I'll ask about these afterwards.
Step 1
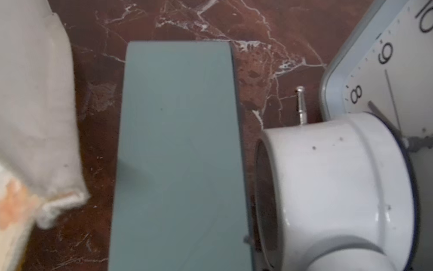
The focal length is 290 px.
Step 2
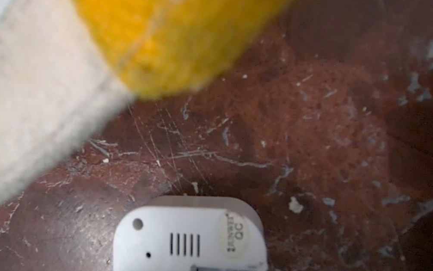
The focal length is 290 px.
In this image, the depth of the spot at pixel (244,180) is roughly 0.125 m.
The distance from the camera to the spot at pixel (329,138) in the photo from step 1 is 0.137 m.
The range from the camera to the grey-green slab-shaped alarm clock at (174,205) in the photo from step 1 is 0.083 m.
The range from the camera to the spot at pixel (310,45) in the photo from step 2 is 0.127 m.
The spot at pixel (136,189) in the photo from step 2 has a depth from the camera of 0.129 m.
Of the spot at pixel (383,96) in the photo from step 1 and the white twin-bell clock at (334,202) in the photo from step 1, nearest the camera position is the white twin-bell clock at (334,202) in the photo from step 1.
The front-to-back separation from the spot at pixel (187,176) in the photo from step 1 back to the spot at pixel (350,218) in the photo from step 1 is 0.031 m.
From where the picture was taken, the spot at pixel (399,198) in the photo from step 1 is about 0.119 m away.
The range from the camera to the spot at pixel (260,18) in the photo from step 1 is 0.274 m.
